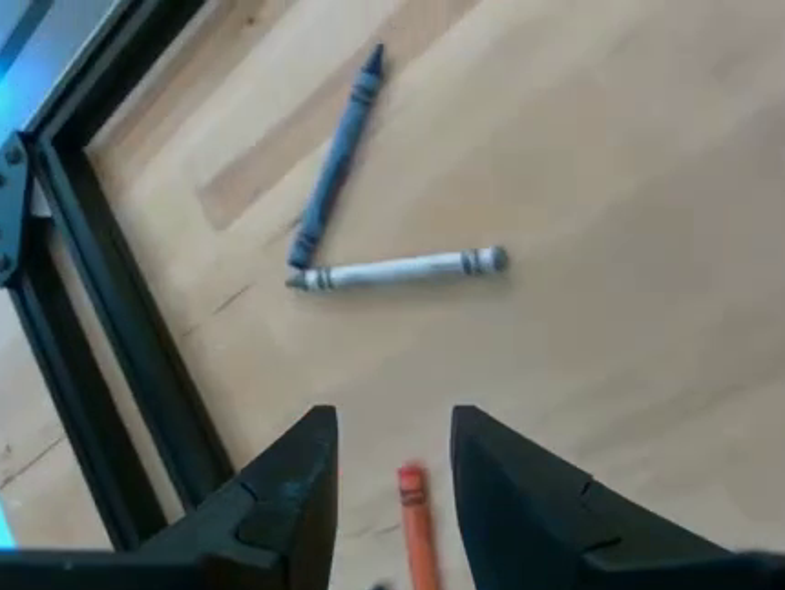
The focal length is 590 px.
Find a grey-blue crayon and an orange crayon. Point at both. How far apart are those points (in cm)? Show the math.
Grey-blue crayon: pixel (369, 79), depth ≈ 22.7 cm
Orange crayon: pixel (413, 495), depth ≈ 22.9 cm
Difference in the image plane ≈ 16.2 cm
Depth difference = 22.9 - 22.7 = 0.2 cm
Total distance = sqrt(difference in the image plane^2 + depth difference^2) = sqrt(16.2^2 + 0.2^2) = 16.2 cm
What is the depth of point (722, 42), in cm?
17.6
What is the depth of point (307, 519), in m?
0.07
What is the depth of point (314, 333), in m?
0.25
